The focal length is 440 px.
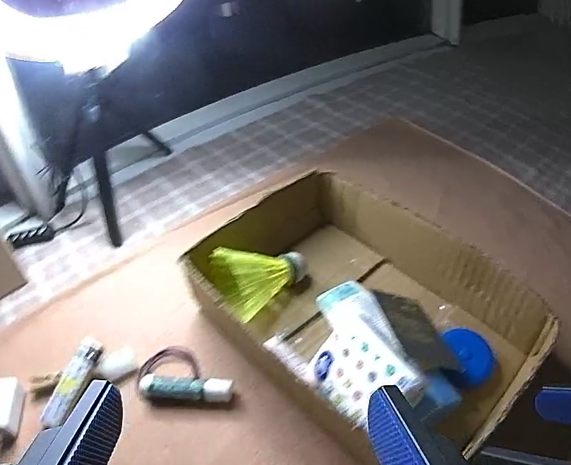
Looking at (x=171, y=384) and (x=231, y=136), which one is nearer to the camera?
(x=171, y=384)

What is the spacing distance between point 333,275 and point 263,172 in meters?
0.207

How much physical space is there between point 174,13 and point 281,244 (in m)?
0.396

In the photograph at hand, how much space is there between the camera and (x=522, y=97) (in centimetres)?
71.0

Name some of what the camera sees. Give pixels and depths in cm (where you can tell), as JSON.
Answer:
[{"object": "tripod", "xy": [103, 184], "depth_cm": 45.7}, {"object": "yellow shuttlecock", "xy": [255, 277], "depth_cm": 34.8}, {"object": "cable", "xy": [157, 358]}, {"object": "open cardboard box", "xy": [512, 284], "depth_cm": 29.8}, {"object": "white printed pack", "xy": [366, 353], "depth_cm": 26.4}, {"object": "blue lid", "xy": [467, 353], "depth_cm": 29.8}]

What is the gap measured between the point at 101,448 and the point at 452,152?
0.546 m

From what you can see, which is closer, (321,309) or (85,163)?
(321,309)

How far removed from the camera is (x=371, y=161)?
0.539 meters

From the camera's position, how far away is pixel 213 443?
0.934 feet

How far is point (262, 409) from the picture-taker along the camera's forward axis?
0.304 meters

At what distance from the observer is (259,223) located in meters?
0.393

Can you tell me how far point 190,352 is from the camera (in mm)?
346

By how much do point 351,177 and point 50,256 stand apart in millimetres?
369

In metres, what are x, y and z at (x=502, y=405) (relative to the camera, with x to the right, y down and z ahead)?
(0.147, 0.110, 0.250)

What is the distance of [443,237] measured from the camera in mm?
340

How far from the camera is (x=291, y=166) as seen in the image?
545mm

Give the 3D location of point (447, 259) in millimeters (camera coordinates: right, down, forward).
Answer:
(133, 20, 342)

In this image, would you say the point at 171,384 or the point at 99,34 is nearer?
the point at 171,384
